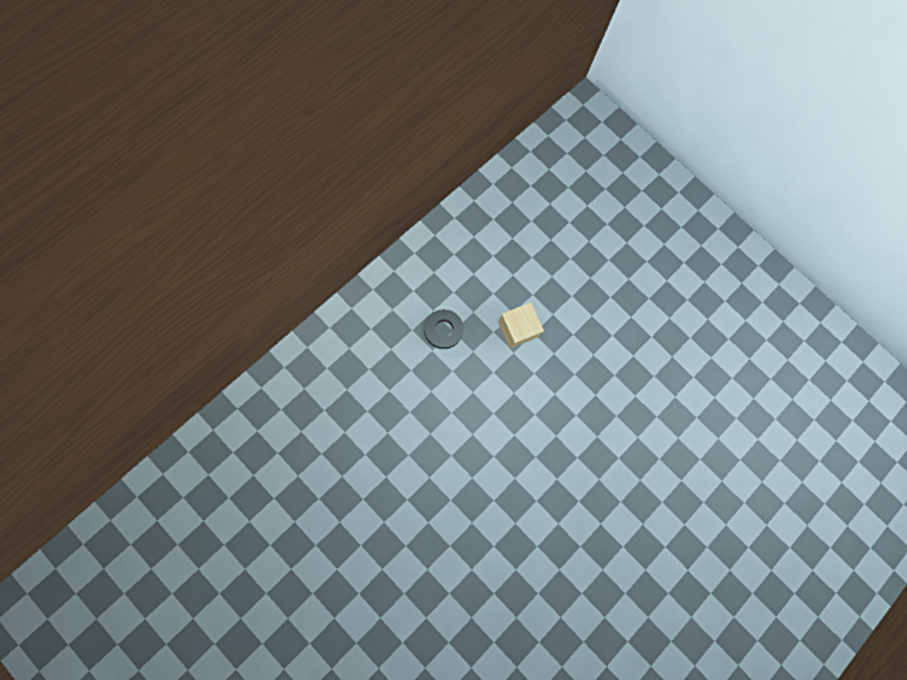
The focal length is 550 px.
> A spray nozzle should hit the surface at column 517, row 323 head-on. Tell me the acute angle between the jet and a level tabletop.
Approx. 89 deg
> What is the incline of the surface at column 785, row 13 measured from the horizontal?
Approx. 90 deg
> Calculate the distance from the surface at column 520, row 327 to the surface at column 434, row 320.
Approx. 15.2 centimeters
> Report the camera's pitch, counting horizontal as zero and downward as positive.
Approx. 77 deg
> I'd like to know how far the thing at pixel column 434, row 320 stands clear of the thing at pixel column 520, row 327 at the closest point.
Approx. 6.5 centimeters
